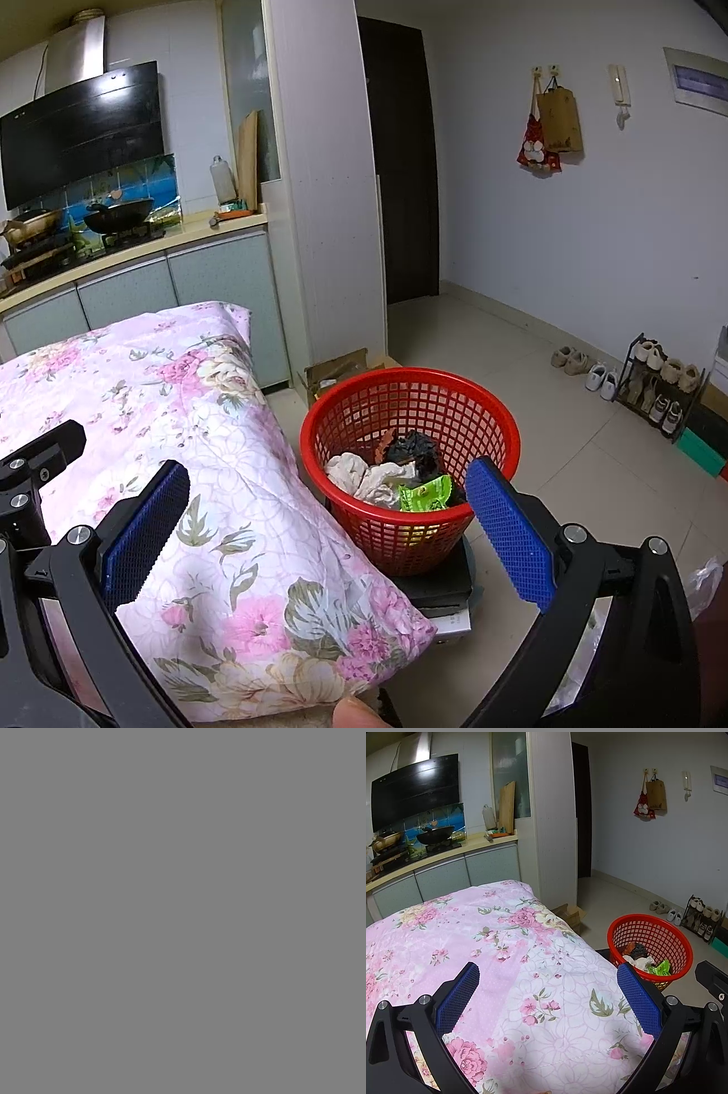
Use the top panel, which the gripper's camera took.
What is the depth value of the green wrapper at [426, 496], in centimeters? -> About 29.5 centimeters
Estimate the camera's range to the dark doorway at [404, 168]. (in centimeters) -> About 199.6 centimeters
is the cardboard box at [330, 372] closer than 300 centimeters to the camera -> Yes
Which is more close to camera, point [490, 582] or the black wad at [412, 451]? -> The black wad at [412, 451]
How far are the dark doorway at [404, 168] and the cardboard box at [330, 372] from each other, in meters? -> About 1.555 meters
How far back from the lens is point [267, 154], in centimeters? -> About 99.3 centimeters
